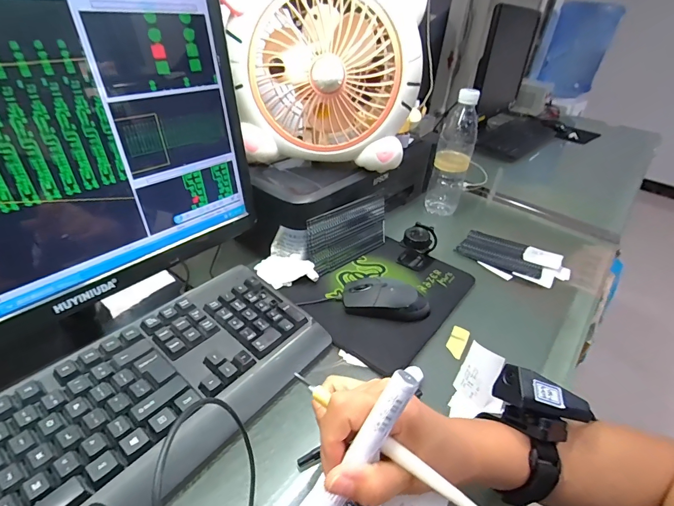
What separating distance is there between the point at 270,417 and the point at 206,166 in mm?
285

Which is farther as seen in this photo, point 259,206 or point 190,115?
point 259,206

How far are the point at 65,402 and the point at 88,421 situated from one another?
0.097ft

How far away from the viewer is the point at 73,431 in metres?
0.289

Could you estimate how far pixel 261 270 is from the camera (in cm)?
51.8

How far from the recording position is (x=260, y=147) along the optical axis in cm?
50.4

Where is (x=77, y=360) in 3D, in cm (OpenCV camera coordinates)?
(-24.0, 9.9, 33.4)

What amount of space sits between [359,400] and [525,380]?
0.144 m

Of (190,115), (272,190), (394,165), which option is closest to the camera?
(190,115)

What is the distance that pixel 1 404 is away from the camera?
295 mm

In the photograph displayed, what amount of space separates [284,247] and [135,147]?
219 millimetres

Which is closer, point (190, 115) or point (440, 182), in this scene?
point (190, 115)

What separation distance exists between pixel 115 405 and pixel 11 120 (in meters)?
0.244

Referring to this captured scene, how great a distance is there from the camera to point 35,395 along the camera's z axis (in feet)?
1.003

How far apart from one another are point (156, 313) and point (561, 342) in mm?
497

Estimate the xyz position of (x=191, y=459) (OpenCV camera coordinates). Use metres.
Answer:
(-0.123, 0.174, 0.307)

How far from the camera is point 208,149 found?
0.424 metres

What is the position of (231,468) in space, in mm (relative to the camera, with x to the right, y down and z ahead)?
(-91, 185, 311)

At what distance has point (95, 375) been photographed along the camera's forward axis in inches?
12.84

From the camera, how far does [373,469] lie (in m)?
0.212

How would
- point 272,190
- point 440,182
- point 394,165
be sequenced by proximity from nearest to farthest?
point 272,190 → point 394,165 → point 440,182

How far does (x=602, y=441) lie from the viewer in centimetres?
30.1
